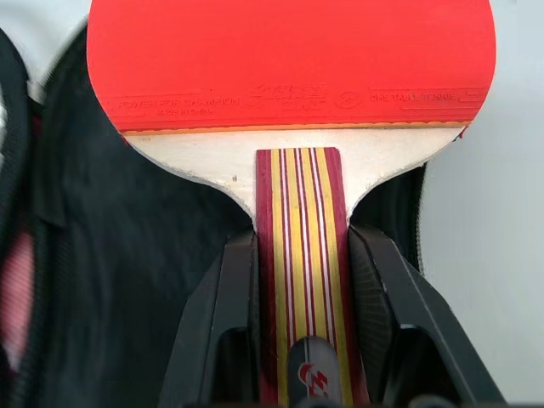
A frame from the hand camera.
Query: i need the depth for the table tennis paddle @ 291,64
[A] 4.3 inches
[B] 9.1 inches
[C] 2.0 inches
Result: [A] 4.3 inches
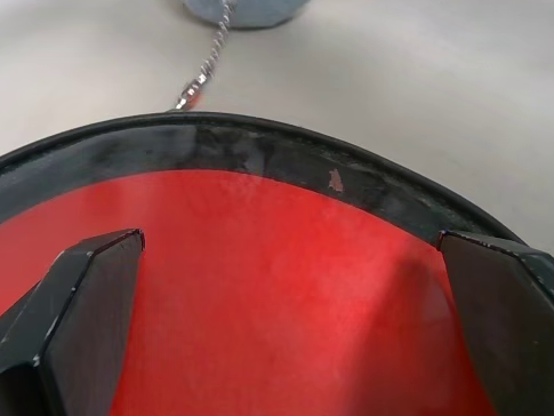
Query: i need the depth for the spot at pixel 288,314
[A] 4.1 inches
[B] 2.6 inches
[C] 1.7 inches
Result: [A] 4.1 inches
